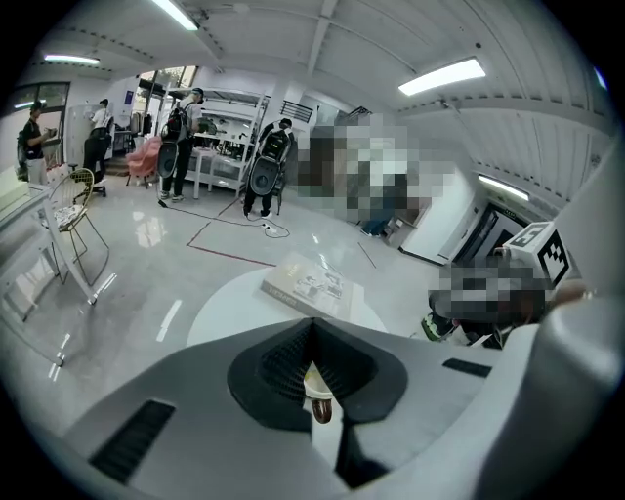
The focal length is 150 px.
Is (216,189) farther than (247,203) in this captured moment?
Yes

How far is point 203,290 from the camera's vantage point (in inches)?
36.79

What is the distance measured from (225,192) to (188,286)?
227.0cm

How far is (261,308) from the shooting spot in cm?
31.6

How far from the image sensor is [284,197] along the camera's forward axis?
10.853ft

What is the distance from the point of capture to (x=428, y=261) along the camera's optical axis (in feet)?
11.85

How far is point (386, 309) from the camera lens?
144.3cm

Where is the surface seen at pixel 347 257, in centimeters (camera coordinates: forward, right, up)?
(210.0, 54.3, -13.9)

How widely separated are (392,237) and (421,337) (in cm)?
239.4

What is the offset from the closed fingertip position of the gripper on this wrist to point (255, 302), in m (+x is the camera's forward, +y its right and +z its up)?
(0.213, -0.136, -0.075)

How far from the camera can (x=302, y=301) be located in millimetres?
332

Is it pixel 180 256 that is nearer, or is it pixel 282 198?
pixel 180 256

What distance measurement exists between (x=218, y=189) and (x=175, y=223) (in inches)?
58.76

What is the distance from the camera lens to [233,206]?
2.19 metres

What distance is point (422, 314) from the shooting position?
1.55m

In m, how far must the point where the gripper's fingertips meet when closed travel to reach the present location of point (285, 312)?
0.25

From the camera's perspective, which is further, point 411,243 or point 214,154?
point 411,243

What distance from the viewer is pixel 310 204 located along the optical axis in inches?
136.83

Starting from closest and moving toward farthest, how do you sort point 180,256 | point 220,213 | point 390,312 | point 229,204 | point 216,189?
point 180,256, point 390,312, point 220,213, point 229,204, point 216,189

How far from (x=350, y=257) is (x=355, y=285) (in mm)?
1737

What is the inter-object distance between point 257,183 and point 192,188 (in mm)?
1630

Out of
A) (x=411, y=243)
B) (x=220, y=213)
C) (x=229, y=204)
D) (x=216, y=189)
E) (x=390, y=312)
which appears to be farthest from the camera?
(x=411, y=243)

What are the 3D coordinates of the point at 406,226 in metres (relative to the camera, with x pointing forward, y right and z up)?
(2.989, 2.214, 0.498)

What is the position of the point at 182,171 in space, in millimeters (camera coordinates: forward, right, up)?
(1494, -1745, 1047)

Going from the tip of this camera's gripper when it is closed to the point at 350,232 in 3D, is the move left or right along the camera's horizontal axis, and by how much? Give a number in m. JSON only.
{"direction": "right", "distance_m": 0.835}

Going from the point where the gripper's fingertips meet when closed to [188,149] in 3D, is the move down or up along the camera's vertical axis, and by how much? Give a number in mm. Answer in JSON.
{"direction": "up", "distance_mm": 1340}

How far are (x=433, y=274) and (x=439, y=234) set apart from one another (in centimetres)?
111.1
